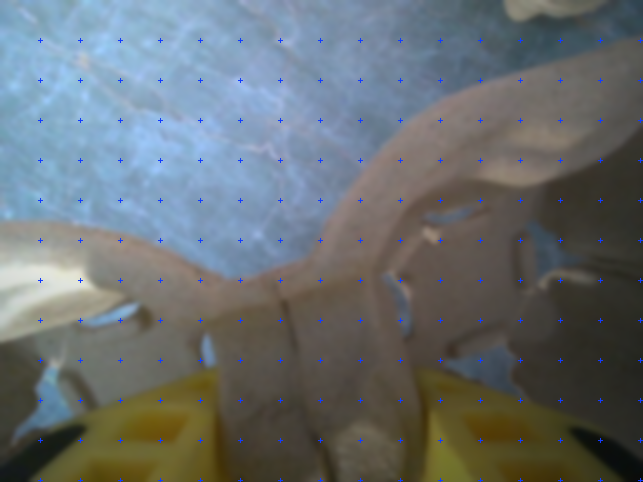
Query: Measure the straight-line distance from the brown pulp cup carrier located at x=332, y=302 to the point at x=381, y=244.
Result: 1.3 cm
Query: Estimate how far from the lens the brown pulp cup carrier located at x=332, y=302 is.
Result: 6.7 cm
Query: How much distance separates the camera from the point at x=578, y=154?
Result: 6.9 cm
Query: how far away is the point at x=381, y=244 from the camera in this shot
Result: 6.5 cm
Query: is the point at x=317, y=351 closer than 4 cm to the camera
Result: no
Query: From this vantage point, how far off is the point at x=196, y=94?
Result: 23.9 cm
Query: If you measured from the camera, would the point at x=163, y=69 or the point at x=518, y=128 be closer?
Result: the point at x=518, y=128
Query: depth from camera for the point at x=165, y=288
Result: 6.2 cm
